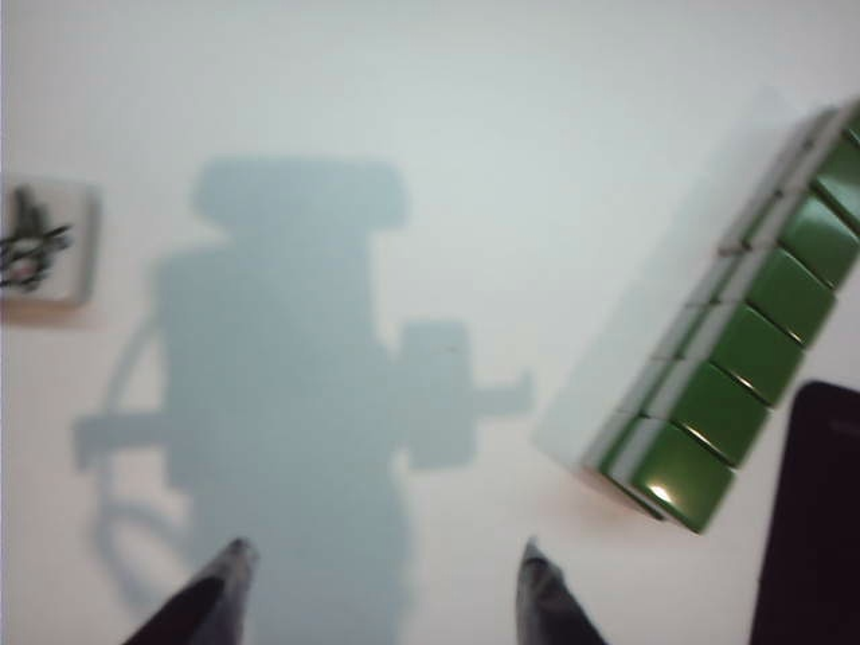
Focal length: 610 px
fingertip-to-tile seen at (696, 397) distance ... 217 mm.
